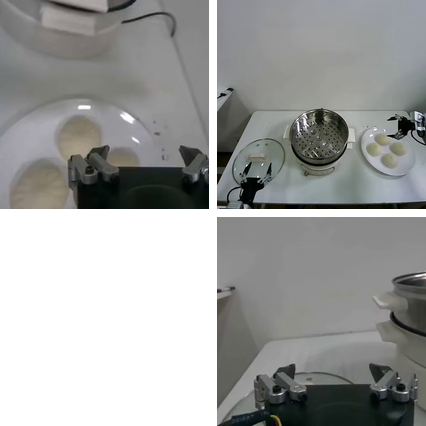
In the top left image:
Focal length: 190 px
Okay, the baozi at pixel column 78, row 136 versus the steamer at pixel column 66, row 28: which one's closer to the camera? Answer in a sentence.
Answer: Out of the baozi at pixel column 78, row 136 and the steamer at pixel column 66, row 28, closest to the camera is the steamer.
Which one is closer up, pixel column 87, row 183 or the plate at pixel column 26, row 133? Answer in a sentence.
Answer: The nearer to the camera, of pixel column 87, row 183 and the plate at pixel column 26, row 133, is pixel column 87, row 183.
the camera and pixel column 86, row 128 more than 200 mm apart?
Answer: Yes
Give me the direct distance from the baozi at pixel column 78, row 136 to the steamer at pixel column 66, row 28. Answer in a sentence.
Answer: The actual distance between the baozi at pixel column 78, row 136 and the steamer at pixel column 66, row 28 is close to 184 mm.
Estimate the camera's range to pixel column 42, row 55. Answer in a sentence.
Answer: Pixel column 42, row 55 appears at a camera distance of 414 mm.
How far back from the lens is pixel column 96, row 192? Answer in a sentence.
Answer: From the viewpoint of this photo, pixel column 96, row 192 is 134 mm away.
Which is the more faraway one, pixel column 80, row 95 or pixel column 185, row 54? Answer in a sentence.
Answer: Ranking pixel column 80, row 95 and pixel column 185, row 54 by depth, the farther comes out as pixel column 185, row 54.
